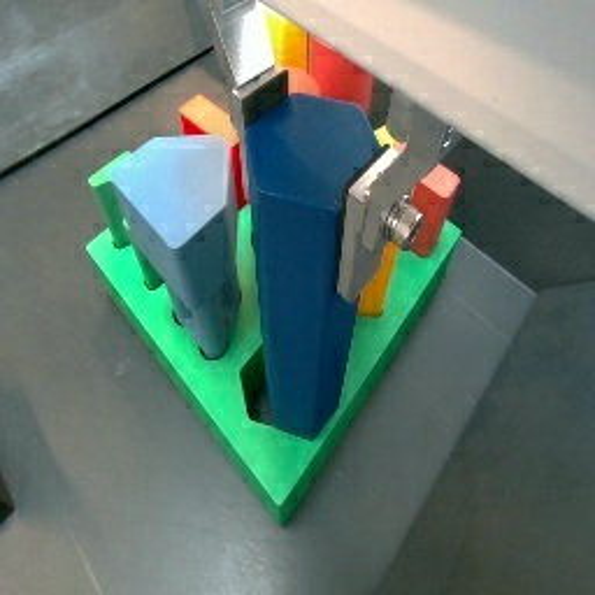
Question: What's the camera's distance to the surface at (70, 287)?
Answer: 35.0cm

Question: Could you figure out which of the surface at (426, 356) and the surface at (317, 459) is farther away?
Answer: the surface at (426, 356)

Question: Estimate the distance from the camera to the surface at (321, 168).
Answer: 12.5cm

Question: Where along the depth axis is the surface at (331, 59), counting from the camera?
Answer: 26.5cm

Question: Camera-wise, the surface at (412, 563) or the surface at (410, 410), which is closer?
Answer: the surface at (412, 563)

